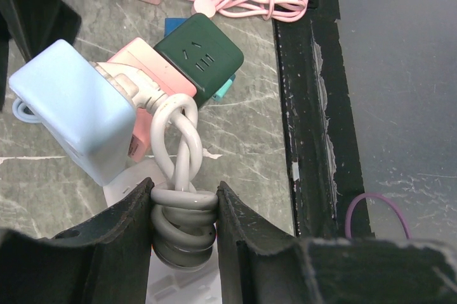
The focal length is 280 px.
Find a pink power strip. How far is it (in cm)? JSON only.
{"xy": [137, 55], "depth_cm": 18.2}
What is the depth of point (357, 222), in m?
0.424
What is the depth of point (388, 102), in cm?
47.7
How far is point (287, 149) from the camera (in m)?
0.442
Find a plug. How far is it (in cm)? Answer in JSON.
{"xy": [197, 47], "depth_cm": 20.4}
